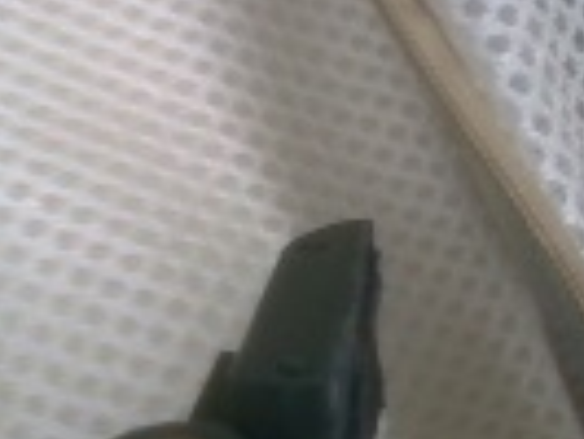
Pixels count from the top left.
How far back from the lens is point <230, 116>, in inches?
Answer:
Approximately 4.6 in
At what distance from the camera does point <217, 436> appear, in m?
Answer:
Approximately 0.071 m
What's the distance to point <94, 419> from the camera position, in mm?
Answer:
Approximately 104 mm
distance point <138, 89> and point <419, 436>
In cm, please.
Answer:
Approximately 5.2 cm
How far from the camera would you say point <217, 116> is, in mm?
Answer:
Approximately 117 mm
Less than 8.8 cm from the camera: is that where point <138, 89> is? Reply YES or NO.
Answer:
NO
